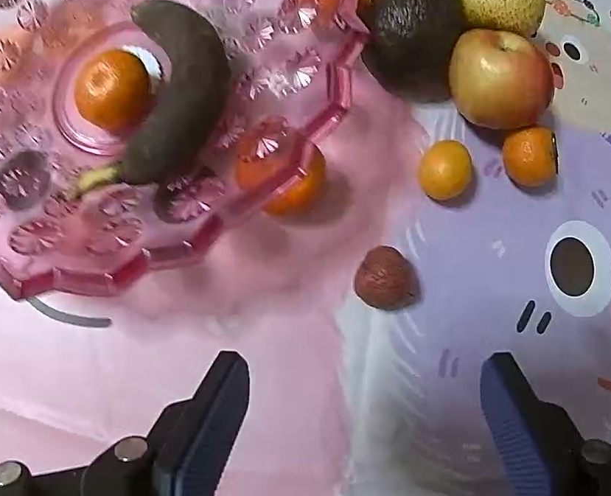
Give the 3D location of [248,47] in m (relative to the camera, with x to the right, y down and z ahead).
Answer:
(-0.036, -0.118, 0.251)

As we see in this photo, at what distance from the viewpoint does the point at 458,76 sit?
0.792ft

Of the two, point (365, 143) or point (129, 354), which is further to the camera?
point (365, 143)

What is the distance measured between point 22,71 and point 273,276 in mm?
217

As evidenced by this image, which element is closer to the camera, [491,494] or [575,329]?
[491,494]

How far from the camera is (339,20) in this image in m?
0.208

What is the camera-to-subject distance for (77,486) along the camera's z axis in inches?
2.82

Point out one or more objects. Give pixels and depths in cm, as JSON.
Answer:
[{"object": "cartoon tablecloth", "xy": [288, 411], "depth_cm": 23.5}, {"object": "dark banana", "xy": [181, 94], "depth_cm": 22.1}, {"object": "small brown fruit", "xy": [385, 278], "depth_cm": 23.2}]

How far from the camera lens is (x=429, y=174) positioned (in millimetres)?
247

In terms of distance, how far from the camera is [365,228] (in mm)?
258

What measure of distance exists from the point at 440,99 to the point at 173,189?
180 millimetres

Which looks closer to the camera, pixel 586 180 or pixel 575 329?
pixel 575 329

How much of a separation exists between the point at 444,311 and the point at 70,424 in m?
0.227

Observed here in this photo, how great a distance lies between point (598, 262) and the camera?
0.271m

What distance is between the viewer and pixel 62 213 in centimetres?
21.1

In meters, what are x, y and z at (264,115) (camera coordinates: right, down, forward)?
(-0.022, -0.067, 0.225)

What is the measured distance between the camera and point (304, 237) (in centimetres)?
25.4

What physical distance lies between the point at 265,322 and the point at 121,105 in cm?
14.2
